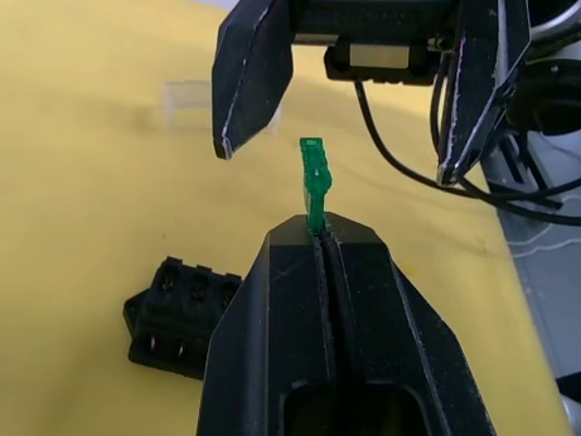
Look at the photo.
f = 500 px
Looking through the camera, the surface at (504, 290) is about 353 millimetres away.
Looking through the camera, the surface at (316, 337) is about 63 millimetres away.
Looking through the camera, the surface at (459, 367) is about 64 millimetres away.
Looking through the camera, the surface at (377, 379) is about 60 millimetres away.
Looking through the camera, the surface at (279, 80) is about 154 millimetres away.
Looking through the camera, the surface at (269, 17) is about 135 millimetres away.
